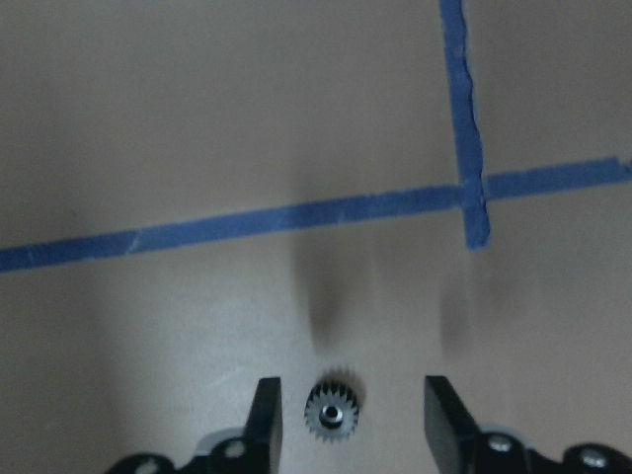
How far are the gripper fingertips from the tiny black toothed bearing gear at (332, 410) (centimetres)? Approx. 3.1 cm
